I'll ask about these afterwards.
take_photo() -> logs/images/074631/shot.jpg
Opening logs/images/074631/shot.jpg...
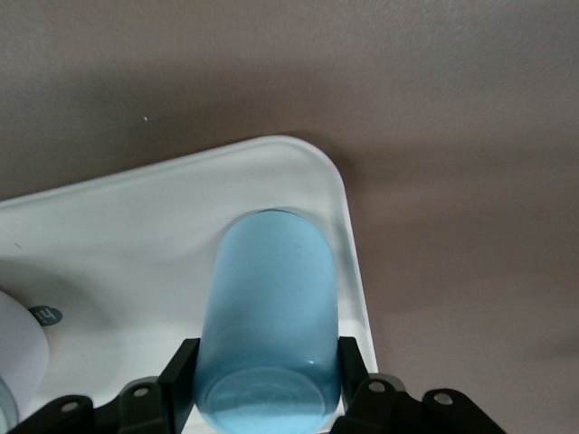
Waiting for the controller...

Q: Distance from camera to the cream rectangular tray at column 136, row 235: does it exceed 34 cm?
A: No
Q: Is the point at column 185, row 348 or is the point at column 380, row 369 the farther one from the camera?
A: The point at column 380, row 369
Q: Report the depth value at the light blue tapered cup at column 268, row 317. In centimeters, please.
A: 13.4 cm
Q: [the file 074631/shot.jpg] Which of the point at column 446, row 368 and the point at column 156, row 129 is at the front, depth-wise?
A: The point at column 156, row 129
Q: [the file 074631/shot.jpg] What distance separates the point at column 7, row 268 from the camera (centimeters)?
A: 20.3 cm
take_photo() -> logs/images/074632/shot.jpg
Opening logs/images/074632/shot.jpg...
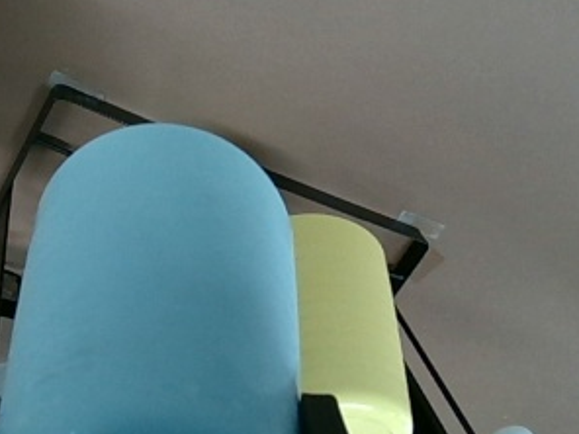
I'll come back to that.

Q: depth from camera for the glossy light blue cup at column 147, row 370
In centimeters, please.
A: 13.2 cm
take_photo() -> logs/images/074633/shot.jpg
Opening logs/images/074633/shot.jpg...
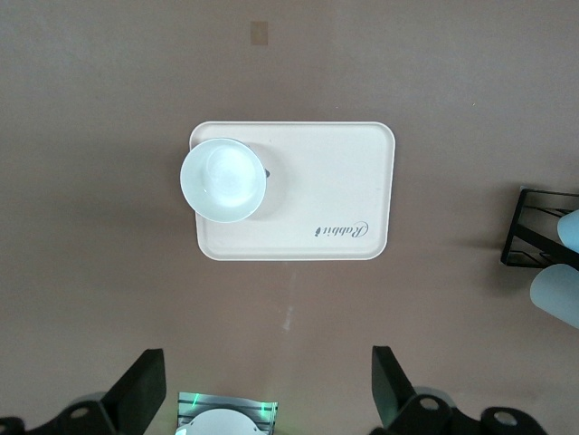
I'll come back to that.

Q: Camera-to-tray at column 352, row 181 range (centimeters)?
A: 54.9 cm
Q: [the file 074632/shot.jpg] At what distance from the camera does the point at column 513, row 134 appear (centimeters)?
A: 43.5 cm
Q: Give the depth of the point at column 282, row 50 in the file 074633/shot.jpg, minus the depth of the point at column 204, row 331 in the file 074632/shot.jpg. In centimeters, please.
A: 34.9 cm
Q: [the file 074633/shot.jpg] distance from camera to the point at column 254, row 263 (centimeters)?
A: 59.2 cm
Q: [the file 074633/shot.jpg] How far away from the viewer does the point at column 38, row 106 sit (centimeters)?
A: 51.1 cm
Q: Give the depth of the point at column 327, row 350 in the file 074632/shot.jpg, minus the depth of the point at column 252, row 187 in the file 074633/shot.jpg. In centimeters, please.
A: -26.1 cm
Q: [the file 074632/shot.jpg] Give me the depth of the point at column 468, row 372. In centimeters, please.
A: 54.0 cm
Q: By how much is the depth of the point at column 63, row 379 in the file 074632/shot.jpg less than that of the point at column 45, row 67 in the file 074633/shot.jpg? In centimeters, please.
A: 36.3 cm
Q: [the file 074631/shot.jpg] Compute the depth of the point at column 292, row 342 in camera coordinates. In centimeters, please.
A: 12.8 cm
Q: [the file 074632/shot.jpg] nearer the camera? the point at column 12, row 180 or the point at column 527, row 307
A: The point at column 12, row 180
